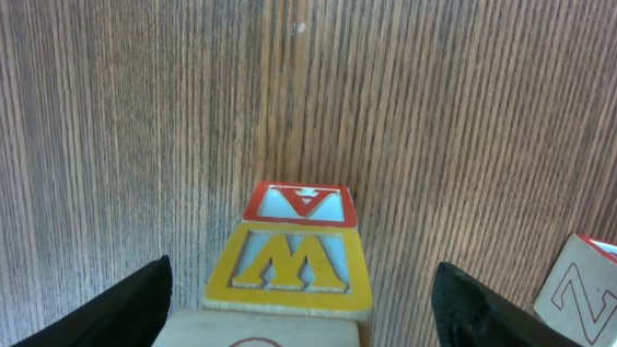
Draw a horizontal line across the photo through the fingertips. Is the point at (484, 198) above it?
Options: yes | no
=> yes
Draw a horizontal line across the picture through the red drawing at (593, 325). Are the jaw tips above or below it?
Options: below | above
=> above
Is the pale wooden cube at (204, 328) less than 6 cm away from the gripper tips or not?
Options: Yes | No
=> Yes
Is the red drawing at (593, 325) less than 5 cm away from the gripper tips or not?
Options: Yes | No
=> No
